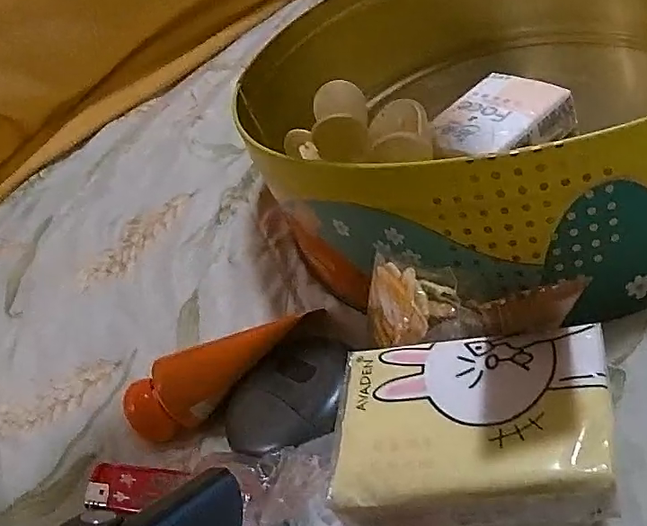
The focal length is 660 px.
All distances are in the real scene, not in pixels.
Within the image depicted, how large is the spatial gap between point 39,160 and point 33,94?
55 mm

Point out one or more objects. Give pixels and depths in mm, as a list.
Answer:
- snack bag (431, 300): 211 mm
- small box (503, 111): 305 mm
- tissue pack (476, 426): 160 mm
- grey mouse (288, 408): 231 mm
- orange cone (207, 372): 240 mm

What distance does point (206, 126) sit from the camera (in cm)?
45.0

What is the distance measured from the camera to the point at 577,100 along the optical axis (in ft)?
1.079

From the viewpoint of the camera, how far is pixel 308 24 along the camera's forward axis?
1.045ft

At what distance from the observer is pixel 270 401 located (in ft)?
0.776

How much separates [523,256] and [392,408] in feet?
0.262

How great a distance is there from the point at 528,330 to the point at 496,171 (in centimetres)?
5.2

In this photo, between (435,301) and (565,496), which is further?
(435,301)

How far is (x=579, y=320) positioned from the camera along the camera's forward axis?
23.1cm

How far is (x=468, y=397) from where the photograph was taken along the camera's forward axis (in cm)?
16.7

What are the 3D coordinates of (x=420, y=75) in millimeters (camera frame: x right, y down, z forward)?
(52, -106, 367)

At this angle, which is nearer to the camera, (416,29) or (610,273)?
(610,273)

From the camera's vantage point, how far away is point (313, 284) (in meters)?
0.305

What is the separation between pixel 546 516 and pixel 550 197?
0.101 metres

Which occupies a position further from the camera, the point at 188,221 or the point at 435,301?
the point at 188,221

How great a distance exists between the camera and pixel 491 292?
0.763ft

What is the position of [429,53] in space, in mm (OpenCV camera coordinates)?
(57, -119, 364)
